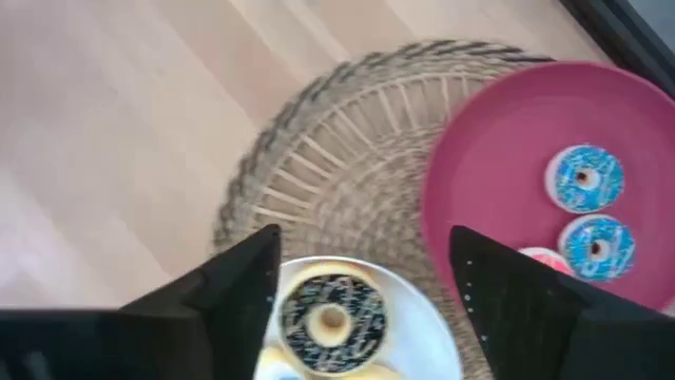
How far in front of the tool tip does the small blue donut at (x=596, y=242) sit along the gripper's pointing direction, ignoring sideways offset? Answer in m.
0.117
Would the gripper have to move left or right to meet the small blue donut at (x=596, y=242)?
right
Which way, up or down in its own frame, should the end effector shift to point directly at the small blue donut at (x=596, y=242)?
down
